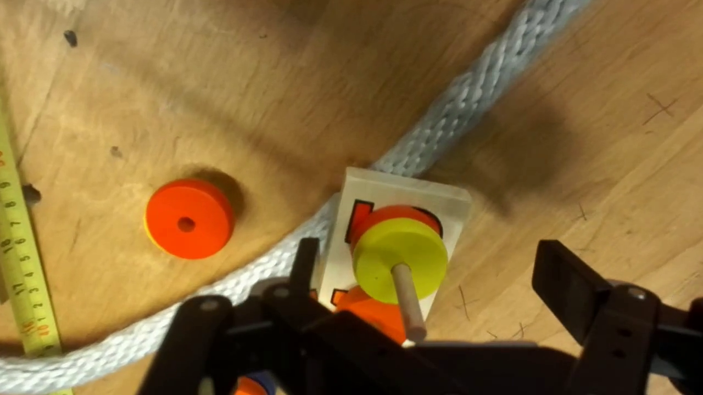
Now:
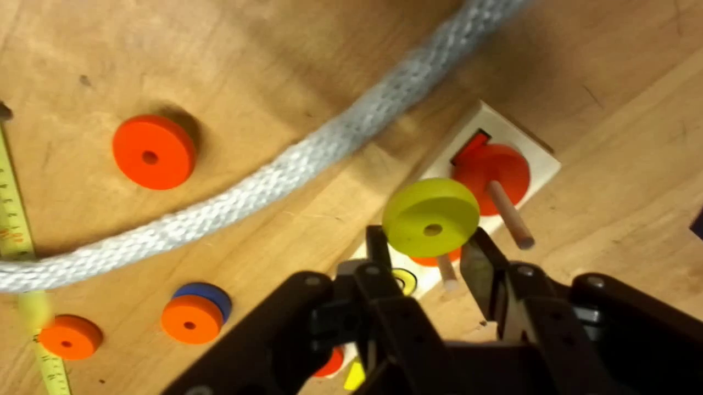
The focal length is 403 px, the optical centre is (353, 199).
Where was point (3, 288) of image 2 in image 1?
[27, 390]
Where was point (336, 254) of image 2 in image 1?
hidden
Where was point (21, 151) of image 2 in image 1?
[48, 234]
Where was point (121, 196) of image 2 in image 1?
[153, 271]
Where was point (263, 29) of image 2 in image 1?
[300, 77]
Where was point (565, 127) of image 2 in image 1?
[632, 143]
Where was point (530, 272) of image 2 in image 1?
on the gripper
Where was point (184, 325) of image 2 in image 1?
out of view
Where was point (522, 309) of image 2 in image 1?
on the gripper
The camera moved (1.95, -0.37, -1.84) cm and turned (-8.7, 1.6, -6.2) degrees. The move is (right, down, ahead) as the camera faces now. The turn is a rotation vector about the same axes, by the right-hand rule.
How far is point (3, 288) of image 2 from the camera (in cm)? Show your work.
Match in image 1: (27, 390)
Lens distortion: small
Without the rotation = (27, 390) rotated by (8.7, -1.6, 6.2) degrees = (10, 288)
Shift in x = 10 - 3 = 7 px, too small to triangulate
Estimated depth: about 22.9 cm
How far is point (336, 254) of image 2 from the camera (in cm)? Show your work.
Match in image 1: hidden, so can't triangulate
Estimated depth: about 24.5 cm
